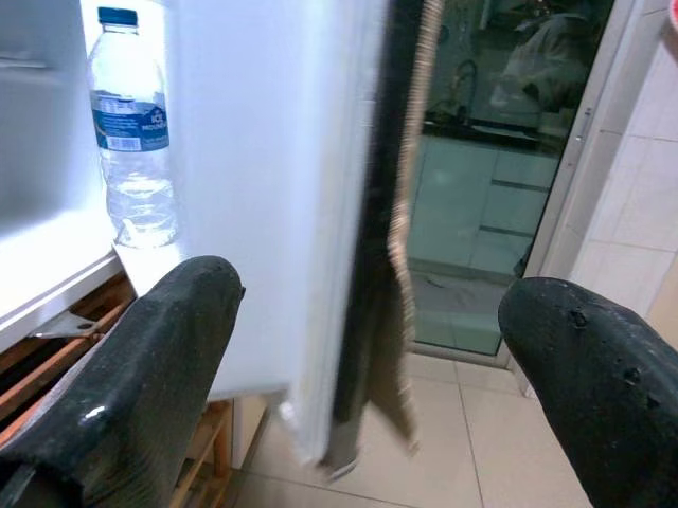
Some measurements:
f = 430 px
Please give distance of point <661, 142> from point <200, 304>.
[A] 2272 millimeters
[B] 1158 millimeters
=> B
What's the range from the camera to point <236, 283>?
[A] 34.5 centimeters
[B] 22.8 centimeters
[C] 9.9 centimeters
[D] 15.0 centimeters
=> C
